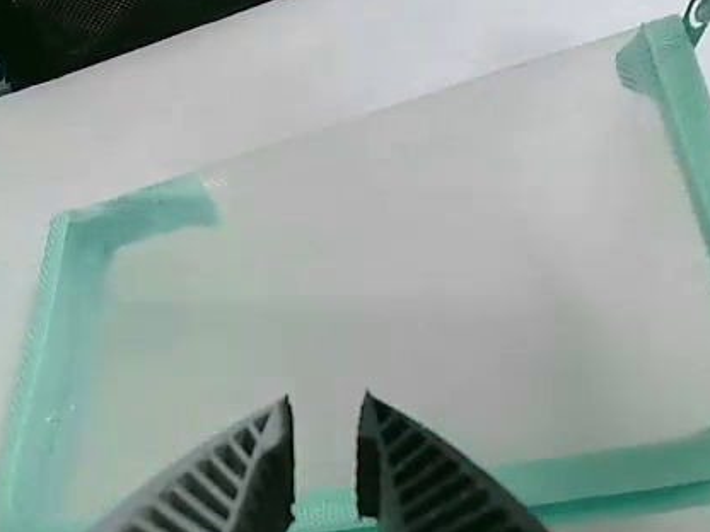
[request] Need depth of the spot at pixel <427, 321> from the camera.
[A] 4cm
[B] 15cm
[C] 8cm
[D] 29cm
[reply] D
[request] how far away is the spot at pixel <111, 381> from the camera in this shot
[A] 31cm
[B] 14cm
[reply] A
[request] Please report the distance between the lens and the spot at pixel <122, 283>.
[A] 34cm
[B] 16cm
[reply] A
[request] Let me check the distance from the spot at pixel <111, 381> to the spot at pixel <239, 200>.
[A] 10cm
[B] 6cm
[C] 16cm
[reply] A
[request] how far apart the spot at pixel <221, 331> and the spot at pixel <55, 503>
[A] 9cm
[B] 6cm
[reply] A
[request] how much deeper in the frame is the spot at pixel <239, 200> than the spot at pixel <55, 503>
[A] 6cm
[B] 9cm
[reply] B
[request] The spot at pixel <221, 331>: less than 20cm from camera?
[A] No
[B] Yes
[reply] A
